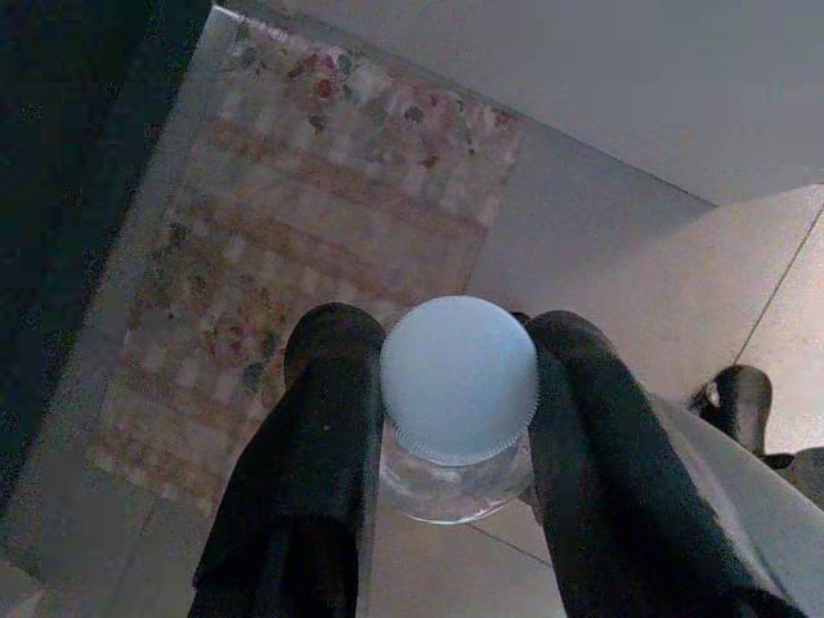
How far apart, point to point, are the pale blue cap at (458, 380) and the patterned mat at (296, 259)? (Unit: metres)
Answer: approximately 0.64 m
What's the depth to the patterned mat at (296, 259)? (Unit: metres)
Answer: approximately 0.70 m
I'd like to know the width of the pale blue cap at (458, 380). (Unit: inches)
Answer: approximately 1 in
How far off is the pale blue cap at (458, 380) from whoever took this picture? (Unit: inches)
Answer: approximately 3 in
